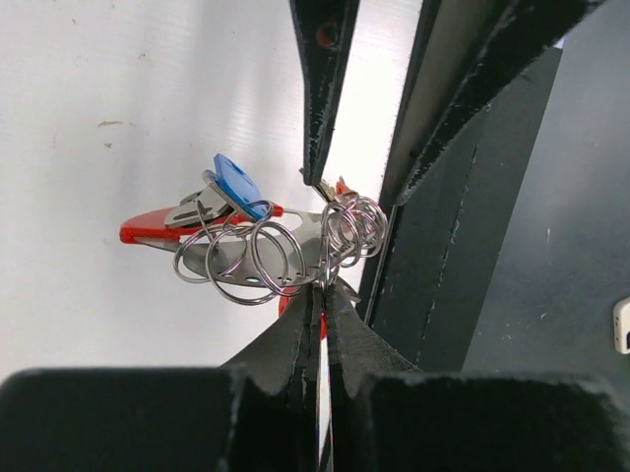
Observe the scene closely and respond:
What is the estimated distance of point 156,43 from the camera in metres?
0.320

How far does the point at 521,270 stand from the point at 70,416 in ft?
1.683

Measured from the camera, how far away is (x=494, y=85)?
0.289 feet

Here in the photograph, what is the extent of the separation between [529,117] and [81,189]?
0.414 meters

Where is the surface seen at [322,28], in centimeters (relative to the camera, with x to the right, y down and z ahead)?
(0.2, -4.2, 8.6)

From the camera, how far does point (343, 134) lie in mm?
377

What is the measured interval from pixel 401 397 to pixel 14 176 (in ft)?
1.219

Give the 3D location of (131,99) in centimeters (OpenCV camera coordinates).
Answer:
(-13.8, -10.3, 32.6)

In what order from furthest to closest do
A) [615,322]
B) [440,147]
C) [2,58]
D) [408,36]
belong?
[615,322] → [408,36] → [2,58] → [440,147]

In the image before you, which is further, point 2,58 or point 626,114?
point 626,114

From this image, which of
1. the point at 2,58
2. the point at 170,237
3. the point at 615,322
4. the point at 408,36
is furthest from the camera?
the point at 615,322

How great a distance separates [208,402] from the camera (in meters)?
0.032

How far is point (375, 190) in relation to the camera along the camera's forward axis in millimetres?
401

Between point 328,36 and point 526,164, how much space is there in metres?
0.413

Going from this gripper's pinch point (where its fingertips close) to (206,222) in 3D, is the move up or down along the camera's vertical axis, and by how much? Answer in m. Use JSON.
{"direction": "up", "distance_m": 0.024}

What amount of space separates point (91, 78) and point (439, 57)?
302 millimetres

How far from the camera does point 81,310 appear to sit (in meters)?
0.359

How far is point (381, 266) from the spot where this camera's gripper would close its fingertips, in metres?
0.288

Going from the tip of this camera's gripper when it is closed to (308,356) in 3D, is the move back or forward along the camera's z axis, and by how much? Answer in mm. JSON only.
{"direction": "back", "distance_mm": 64}

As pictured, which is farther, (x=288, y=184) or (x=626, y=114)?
(x=626, y=114)

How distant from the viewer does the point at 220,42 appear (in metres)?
0.331

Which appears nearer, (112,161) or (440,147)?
(440,147)

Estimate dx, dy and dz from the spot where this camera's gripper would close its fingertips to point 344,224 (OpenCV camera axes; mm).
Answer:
(7, -24, 6)

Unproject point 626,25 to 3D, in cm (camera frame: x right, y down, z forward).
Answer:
(32.1, -21.7, 42.6)

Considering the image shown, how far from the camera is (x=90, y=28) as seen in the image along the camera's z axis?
307mm

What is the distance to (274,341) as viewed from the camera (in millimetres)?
91

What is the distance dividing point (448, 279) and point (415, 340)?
0.075 meters
